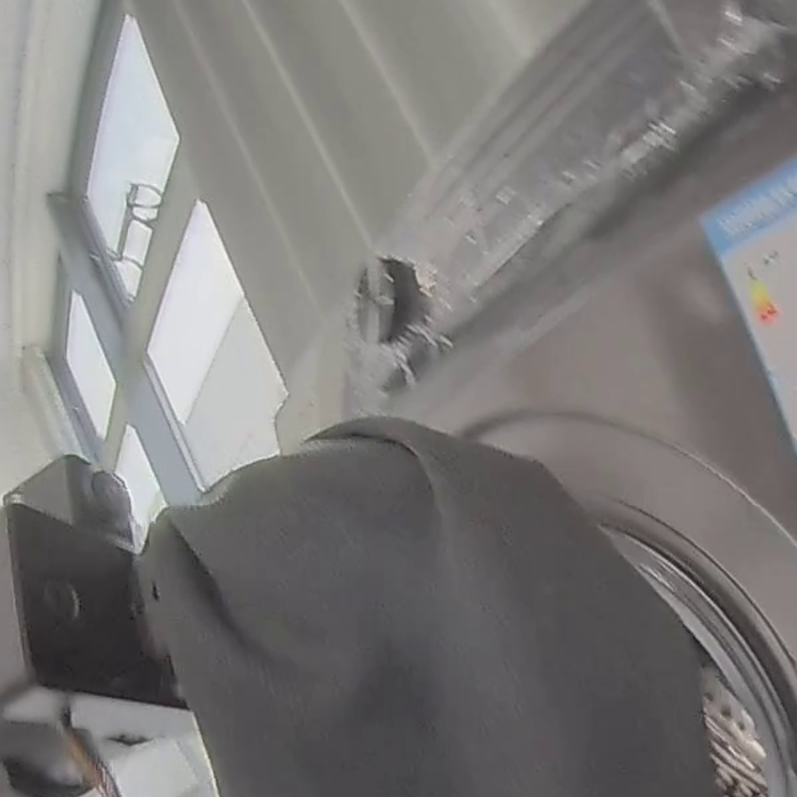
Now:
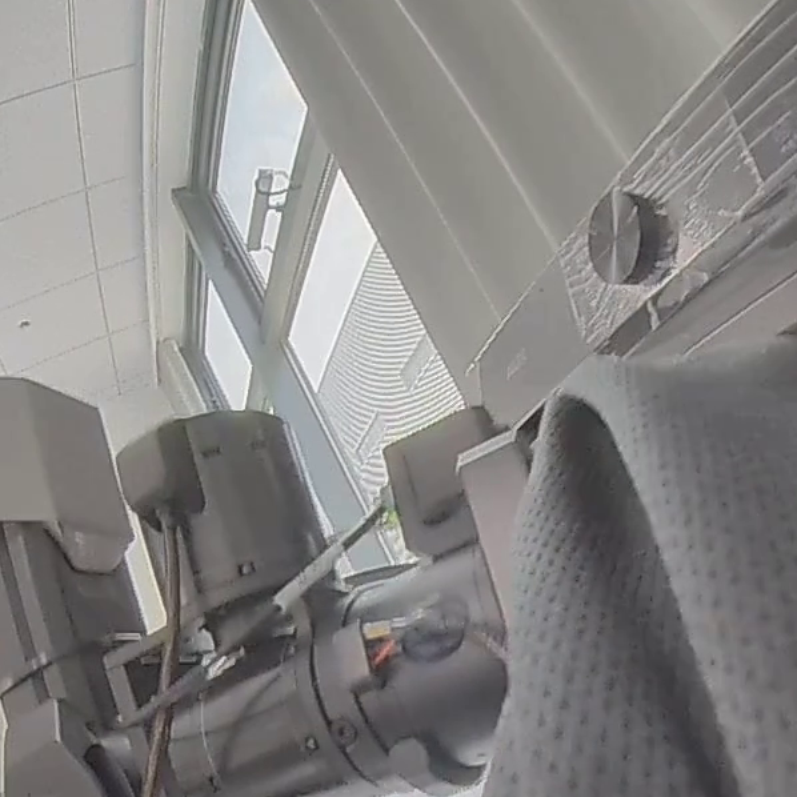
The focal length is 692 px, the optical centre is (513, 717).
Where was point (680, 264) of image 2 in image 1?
[427, 329]
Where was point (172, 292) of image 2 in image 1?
[38, 298]
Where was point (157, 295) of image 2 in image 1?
[23, 300]
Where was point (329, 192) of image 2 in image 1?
[192, 211]
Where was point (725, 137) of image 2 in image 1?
[462, 210]
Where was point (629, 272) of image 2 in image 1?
[386, 334]
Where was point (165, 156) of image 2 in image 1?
[41, 160]
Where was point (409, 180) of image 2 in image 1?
[260, 209]
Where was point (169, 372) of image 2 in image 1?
[32, 378]
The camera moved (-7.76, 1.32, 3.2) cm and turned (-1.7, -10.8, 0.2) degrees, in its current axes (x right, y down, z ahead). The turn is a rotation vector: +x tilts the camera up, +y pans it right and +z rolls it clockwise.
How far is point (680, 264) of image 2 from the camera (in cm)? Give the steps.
Match in image 1: (427, 329)
Lens distortion: too large to triangulate
Estimated depth ≈ 35.2 cm
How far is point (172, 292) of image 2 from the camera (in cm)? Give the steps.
Match in image 1: (38, 298)
Lens distortion: too large to triangulate
Estimated depth ≈ 307.3 cm
